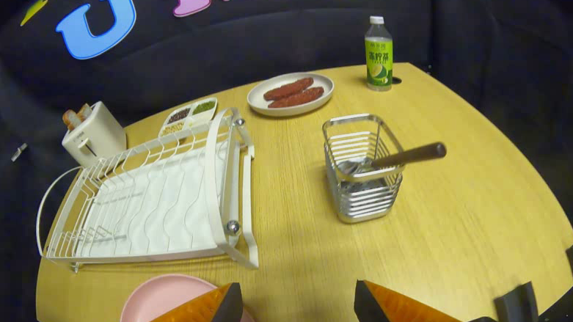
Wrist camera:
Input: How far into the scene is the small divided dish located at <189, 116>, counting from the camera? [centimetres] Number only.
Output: 55.4
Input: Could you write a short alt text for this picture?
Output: A robot gripper's view of a wooden table set with a white dish rack, a metal basket and a few dishes of food.
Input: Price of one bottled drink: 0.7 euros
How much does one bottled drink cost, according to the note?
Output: One bottled drink costs 0.7 euros.
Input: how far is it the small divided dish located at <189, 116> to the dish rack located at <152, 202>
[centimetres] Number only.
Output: 28.5
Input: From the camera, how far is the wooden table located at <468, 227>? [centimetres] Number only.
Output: 22.3
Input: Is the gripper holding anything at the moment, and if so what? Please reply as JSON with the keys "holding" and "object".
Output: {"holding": false, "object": null}
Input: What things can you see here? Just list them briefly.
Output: Dish rack, metal basket with a handled utensil, bottle, plate of food, divided dish, toaster, pink plate, table
